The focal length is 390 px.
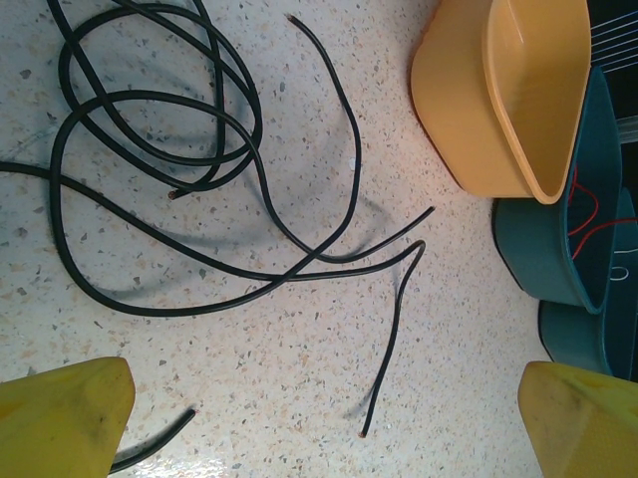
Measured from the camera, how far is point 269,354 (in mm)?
194

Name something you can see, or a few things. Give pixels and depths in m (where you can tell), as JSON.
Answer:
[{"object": "black cables", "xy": [257, 119]}, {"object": "orange tray", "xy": [469, 110], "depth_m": 0.247}]

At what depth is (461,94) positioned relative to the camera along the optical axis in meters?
0.24

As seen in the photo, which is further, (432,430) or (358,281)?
(432,430)

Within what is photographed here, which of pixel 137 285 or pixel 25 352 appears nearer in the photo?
pixel 25 352

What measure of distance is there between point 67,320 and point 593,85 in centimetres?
52.5

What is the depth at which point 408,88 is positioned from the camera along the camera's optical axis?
28.0 centimetres

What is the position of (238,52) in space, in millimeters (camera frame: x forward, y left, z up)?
(185, 39, 90)

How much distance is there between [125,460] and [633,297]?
634 mm

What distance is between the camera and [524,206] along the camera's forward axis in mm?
339

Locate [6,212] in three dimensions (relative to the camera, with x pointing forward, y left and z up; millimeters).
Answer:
(125, 102, 8)

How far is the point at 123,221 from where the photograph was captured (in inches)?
5.87

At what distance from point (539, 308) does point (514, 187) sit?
234 mm

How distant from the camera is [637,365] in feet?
1.65

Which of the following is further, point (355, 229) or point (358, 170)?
point (355, 229)

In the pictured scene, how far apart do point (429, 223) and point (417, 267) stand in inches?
1.44

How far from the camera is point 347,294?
9.18 inches

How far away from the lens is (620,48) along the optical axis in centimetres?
61.2
